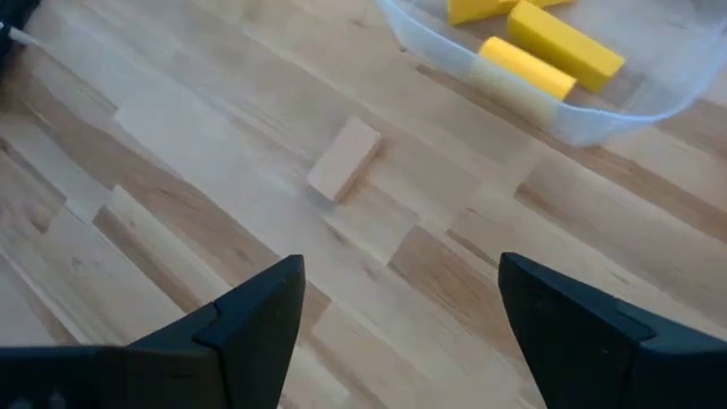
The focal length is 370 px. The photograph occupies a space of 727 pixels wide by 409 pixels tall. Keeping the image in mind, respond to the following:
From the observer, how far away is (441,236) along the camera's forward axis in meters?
0.265

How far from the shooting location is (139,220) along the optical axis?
0.329 m

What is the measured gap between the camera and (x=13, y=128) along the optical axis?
1.258ft

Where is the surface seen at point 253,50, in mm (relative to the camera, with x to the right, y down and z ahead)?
(-102, -137, 324)

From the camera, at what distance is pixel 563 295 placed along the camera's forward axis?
76 millimetres

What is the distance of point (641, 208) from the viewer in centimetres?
23.7

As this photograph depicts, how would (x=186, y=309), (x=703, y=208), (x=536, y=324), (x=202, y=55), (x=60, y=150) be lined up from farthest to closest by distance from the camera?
1. (x=60, y=150)
2. (x=202, y=55)
3. (x=186, y=309)
4. (x=703, y=208)
5. (x=536, y=324)

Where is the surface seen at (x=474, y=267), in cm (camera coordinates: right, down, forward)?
(7.3, 4.3, 25.7)

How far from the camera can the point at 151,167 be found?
1.095ft

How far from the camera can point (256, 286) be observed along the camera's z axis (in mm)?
83

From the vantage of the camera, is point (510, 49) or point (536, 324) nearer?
point (536, 324)

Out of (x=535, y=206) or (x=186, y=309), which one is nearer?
(x=535, y=206)

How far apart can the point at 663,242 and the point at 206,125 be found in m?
0.358

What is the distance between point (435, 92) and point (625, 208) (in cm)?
15.2

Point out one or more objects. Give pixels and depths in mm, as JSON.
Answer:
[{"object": "plain wood block", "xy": [344, 159], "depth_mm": 275}]

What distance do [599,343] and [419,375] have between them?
211 mm

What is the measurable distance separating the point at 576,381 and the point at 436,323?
191 millimetres

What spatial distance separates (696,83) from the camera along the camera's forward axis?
0.238 m
